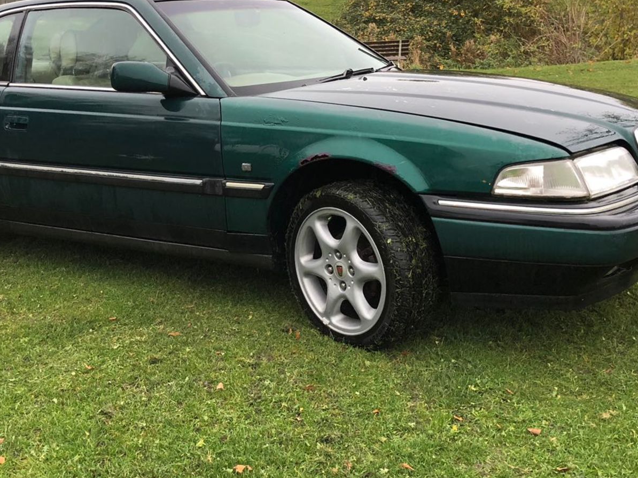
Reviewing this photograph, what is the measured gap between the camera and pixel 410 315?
10.7ft

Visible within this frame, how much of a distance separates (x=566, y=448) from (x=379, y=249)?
3.36 ft

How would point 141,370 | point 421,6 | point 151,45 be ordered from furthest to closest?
point 421,6, point 151,45, point 141,370

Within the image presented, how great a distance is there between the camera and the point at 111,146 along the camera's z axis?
3.85m

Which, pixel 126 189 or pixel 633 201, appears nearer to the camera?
pixel 633 201

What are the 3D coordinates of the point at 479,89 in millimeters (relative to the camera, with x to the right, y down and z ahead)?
(731, -686, 3598)

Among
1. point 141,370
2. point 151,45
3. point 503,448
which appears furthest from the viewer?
point 151,45

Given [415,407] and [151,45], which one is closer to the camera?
[415,407]

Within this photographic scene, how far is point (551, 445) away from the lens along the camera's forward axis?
2.70 m

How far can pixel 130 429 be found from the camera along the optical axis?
2795 mm

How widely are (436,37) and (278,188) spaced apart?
19567mm

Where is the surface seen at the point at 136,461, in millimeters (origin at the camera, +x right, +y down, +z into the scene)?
(-612, 746, 2602)

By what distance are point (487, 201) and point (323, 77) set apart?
1.31 meters

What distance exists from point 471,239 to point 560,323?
33.9 inches

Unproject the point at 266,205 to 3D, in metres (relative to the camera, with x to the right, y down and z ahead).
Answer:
(-0.24, -0.15, 3.51)

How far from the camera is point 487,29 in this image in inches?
867

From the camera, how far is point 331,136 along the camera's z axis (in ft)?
10.8

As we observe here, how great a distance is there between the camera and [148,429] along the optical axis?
2.80m

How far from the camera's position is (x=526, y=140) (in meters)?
2.99

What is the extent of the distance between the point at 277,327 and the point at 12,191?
1.83 m

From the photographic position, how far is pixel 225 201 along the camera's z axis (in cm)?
361

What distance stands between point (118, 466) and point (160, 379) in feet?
2.03

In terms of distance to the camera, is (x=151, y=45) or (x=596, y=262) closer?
(x=596, y=262)
